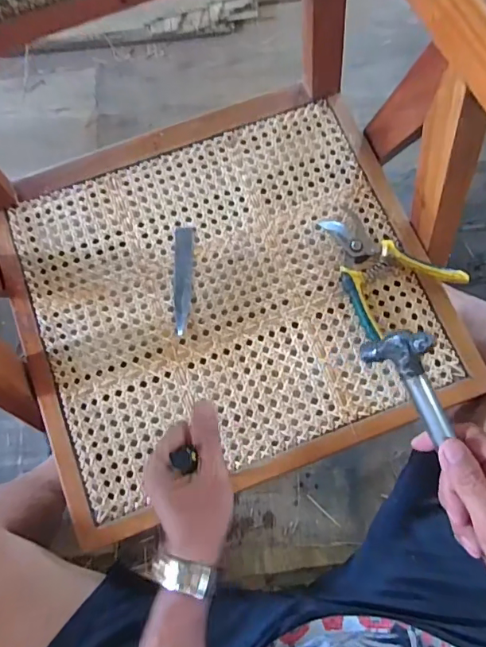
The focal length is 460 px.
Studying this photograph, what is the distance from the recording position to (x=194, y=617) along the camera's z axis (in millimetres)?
369

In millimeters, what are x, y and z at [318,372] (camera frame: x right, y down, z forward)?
(90, 59, 540)

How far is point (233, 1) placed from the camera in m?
1.231

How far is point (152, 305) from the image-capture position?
577 mm

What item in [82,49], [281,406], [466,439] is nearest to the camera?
[466,439]

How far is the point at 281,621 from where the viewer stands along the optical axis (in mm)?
474

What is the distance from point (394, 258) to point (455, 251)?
0.583 m

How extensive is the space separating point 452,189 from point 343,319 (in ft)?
0.611

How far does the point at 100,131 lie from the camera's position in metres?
1.175

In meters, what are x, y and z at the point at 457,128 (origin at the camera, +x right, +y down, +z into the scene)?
(0.201, -0.183, 0.425)

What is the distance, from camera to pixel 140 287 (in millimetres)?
584

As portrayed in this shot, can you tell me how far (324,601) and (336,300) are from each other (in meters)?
0.339

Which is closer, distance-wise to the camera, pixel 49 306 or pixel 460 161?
pixel 460 161

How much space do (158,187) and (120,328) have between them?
7.71 inches

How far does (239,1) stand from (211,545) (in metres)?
1.341

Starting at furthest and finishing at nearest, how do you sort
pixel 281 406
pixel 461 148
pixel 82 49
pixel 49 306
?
pixel 82 49 → pixel 49 306 → pixel 281 406 → pixel 461 148

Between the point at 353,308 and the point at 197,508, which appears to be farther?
the point at 353,308

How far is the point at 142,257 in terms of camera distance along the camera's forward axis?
23.37 inches

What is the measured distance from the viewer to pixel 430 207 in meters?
0.517

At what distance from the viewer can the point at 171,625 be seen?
0.362 metres

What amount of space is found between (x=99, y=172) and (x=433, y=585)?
63.7 centimetres

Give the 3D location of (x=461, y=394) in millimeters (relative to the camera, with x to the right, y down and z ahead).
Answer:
(255, 83, 518)
